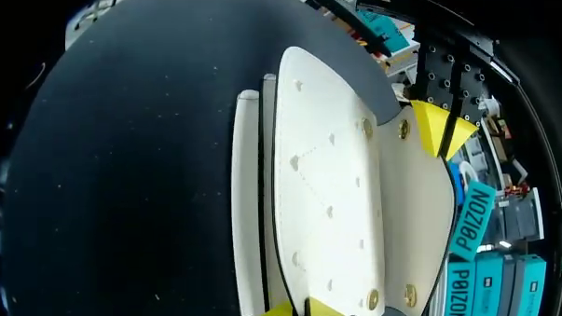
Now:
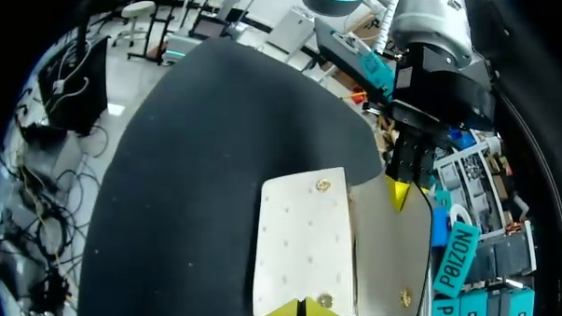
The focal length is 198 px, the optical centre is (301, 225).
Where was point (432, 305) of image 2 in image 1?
[448, 268]
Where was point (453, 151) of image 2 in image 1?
hidden
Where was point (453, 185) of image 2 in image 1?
hidden
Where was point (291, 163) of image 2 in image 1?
hidden
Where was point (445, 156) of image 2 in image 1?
hidden
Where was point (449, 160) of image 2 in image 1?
hidden
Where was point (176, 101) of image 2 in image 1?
out of view
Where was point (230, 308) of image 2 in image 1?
out of view
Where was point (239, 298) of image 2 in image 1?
out of view
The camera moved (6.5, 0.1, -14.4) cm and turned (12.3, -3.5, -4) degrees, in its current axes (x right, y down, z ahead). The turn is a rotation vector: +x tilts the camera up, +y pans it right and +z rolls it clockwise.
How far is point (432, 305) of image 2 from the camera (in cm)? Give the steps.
Same point in image 1: (448, 268)
Lens distortion: too large to triangulate
Depth: about 77.1 cm
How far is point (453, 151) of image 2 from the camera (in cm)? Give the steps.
Same point in image 1: hidden, so can't triangulate
Depth: about 211.0 cm
